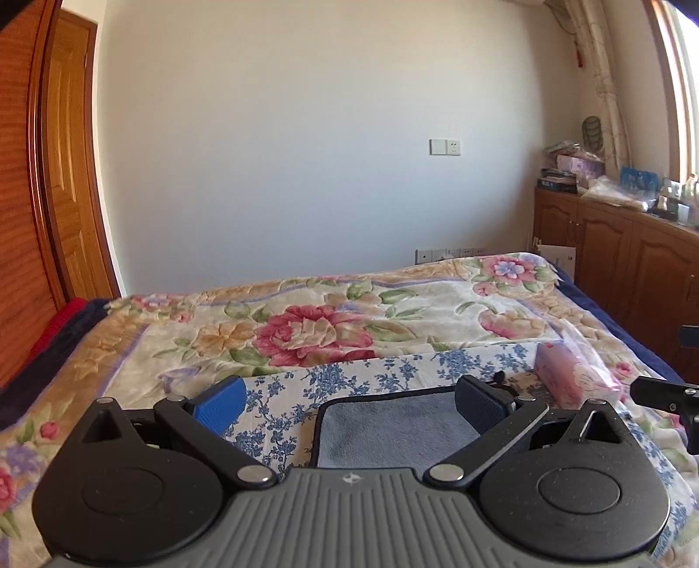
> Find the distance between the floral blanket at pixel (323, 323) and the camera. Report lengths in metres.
I'd estimate 0.766 metres.
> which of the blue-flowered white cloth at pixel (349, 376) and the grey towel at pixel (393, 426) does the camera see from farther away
Probably the blue-flowered white cloth.
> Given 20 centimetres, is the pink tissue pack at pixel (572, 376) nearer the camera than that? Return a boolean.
false
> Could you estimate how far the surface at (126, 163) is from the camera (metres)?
1.349 metres from the camera.
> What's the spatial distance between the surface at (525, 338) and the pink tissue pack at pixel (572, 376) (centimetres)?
25.1 centimetres or so.
